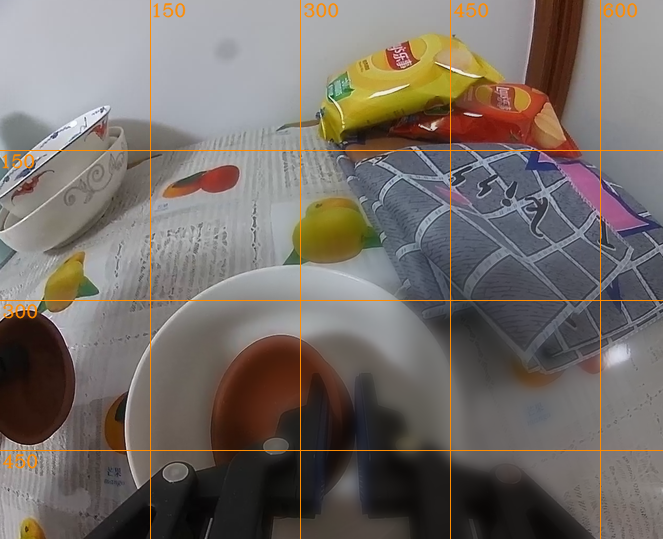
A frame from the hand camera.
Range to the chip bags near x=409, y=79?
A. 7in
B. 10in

B.

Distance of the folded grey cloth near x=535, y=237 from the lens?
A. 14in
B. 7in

B.

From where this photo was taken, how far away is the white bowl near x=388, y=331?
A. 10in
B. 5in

B.

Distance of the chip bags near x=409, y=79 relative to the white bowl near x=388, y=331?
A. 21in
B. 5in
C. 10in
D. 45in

C.

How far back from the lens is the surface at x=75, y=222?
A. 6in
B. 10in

B.

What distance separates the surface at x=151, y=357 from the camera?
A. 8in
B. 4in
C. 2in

B.

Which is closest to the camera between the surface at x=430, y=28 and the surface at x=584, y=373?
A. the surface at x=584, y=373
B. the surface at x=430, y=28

A.

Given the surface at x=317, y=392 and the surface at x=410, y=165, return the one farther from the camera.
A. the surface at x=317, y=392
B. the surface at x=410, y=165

B.

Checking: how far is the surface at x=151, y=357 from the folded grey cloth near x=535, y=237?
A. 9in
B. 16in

A.

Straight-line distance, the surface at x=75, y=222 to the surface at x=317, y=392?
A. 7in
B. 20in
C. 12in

C.

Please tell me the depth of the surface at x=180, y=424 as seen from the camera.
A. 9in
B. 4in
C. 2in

B.

